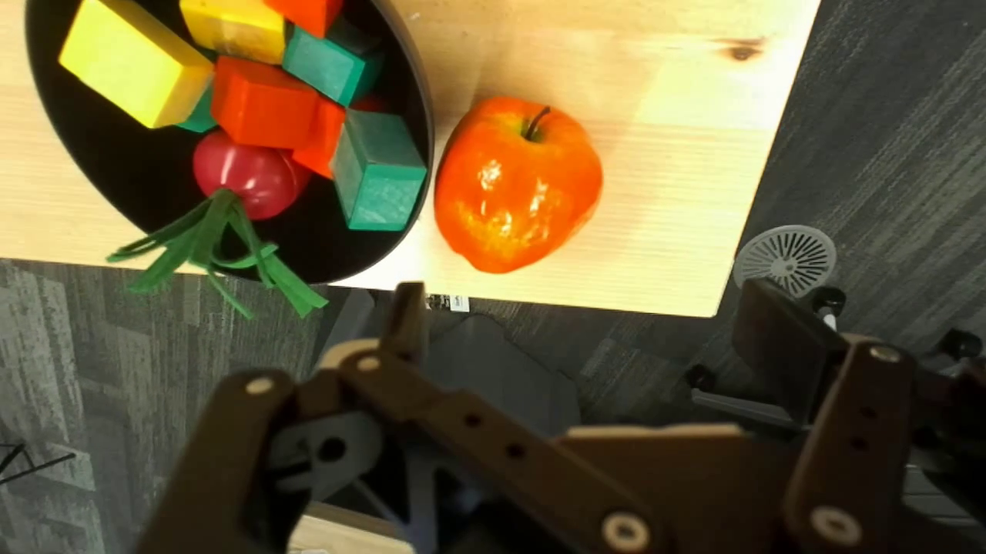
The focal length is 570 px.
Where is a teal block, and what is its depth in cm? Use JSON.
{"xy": [378, 176], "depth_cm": 26.2}
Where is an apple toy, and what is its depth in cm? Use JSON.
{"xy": [515, 192], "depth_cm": 27.5}
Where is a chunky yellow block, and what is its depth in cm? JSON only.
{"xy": [131, 61], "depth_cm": 24.9}
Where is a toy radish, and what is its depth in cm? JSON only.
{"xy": [246, 173], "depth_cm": 29.2}
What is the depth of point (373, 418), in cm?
10.7
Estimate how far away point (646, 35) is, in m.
0.289
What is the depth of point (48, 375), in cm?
184.3
